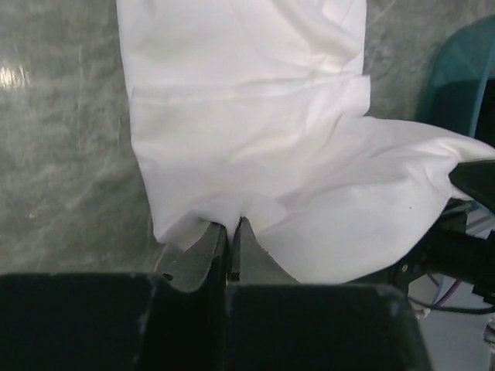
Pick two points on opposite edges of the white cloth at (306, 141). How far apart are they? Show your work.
True size ~ 22.5 cm
Edge pixels: (132, 141), (476, 141)
Size in pixels = 476 - 132 = 344 px
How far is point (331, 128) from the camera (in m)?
0.276
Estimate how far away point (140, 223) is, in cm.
21.5
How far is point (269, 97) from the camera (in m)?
0.248
